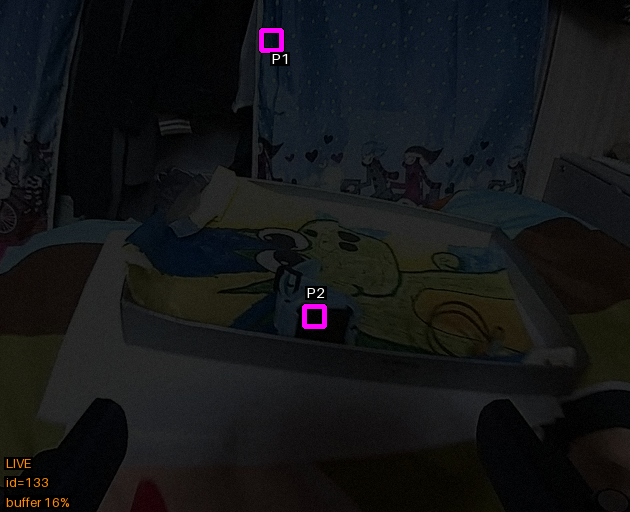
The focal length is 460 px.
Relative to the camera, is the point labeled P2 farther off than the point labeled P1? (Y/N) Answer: N
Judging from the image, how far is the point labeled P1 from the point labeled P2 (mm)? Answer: 717
